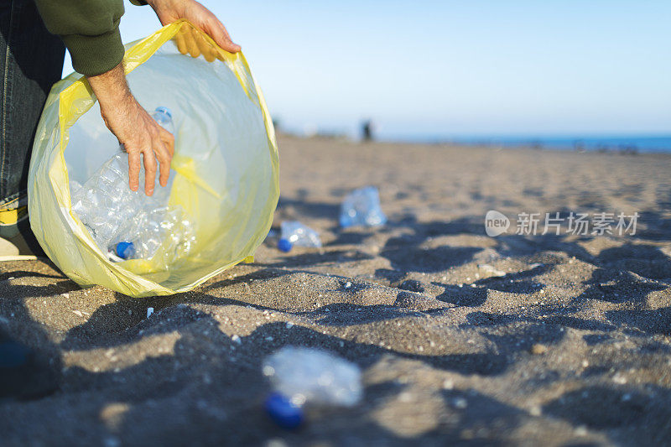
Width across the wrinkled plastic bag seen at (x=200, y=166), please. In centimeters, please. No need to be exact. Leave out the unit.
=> 42
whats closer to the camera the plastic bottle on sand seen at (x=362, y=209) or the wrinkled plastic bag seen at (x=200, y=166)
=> wrinkled plastic bag
